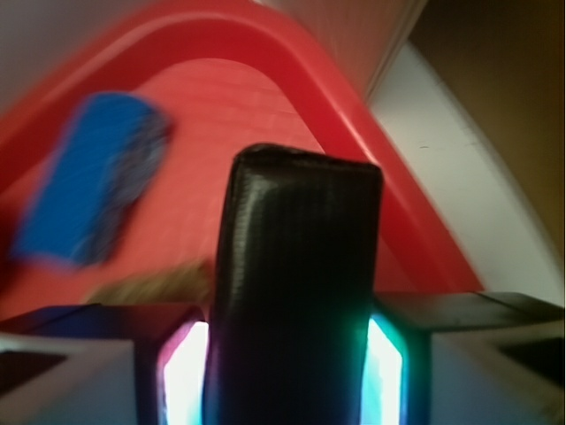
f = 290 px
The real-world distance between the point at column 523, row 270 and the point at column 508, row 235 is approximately 1.7 centimetres.
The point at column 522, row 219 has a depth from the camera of 11.9 centimetres.
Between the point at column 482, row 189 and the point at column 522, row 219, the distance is 2.3 centimetres.
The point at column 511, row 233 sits 11.8 centimetres from the camera.
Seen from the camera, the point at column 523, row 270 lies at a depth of 11.7 centimetres.
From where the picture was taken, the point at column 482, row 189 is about 12.0 centimetres away.
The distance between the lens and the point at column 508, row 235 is 11.8 centimetres.
